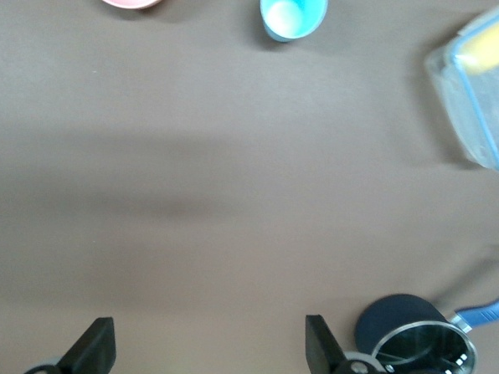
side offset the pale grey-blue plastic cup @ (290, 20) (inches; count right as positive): +3.7
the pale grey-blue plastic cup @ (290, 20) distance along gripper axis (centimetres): 32.3
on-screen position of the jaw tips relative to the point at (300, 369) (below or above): above
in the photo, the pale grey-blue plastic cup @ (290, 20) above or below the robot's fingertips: above
